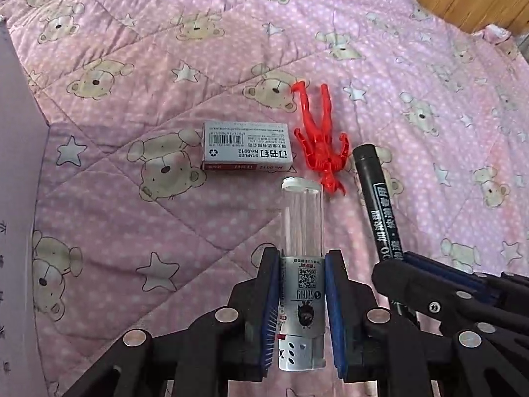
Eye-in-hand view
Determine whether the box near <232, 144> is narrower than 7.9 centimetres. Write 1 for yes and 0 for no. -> 1
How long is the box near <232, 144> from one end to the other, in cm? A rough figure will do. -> Approximately 7 centimetres.
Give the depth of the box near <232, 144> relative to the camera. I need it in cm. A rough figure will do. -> The depth is 22 centimetres.
